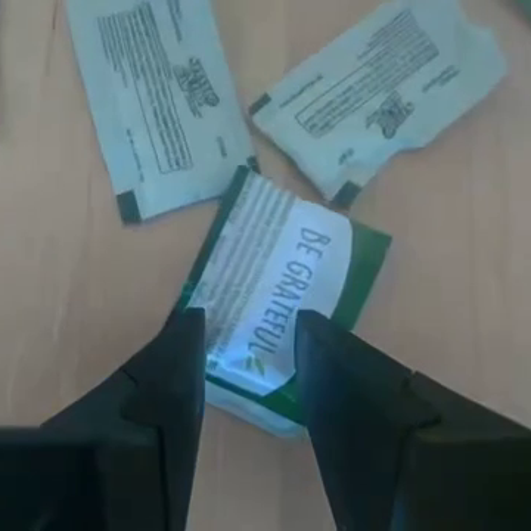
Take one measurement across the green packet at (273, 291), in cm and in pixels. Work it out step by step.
Physical span ≈ 5.3 cm
Opposite edges: (219, 406), (315, 205)
Span in pixels = √((315 - 219)² + (406 - 205)²) = 223 px
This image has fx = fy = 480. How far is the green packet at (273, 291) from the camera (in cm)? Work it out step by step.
Depth = focal length × physical span / span in pixels = 480 × 5.3 / 223 = 11.4 cm
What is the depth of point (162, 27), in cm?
11.5
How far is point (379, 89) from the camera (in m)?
0.118
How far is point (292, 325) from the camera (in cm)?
11.3
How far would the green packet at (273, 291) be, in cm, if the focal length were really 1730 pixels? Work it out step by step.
Depth = focal length × physical span / span in pixels = 1730 × 5.3 / 223 = 41.1 cm
